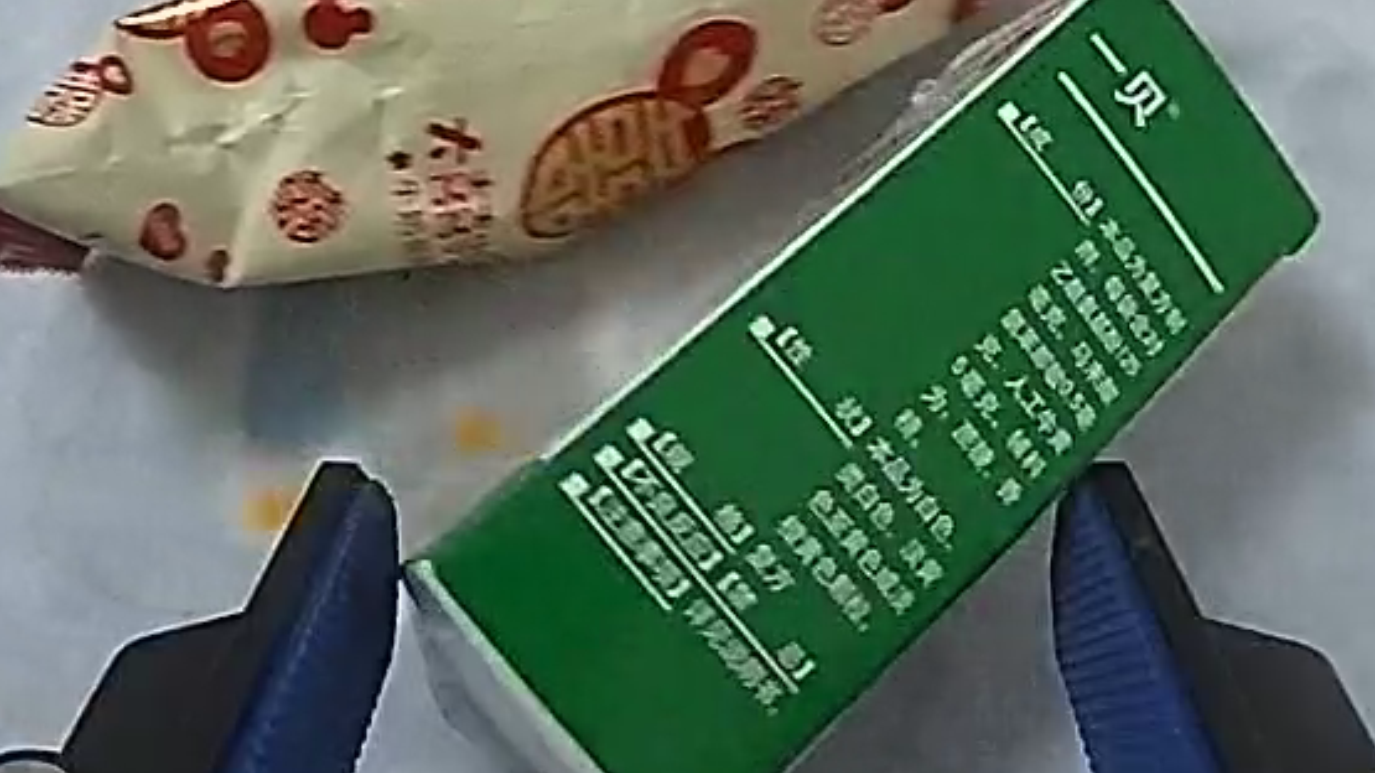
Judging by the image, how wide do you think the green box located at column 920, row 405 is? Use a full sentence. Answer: In reality, the green box located at column 920, row 405 is 1.1 in wide.
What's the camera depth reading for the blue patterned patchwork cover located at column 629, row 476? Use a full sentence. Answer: I don't see a blue patterned patchwork cover.
